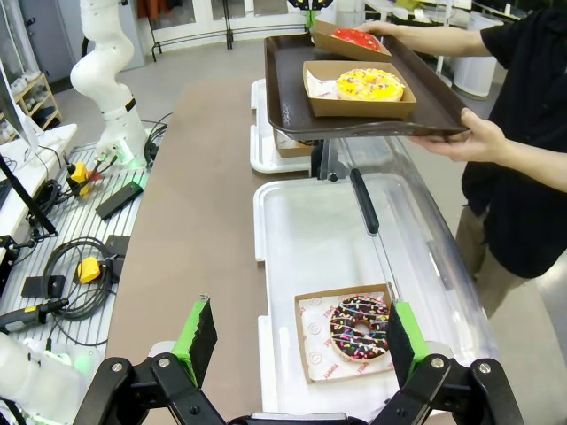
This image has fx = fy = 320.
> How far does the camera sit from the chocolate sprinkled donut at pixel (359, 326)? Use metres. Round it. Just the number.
0.41
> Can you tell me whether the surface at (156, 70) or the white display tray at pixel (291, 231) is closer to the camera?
white display tray at pixel (291, 231)
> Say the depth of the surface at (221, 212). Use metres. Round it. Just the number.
0.62
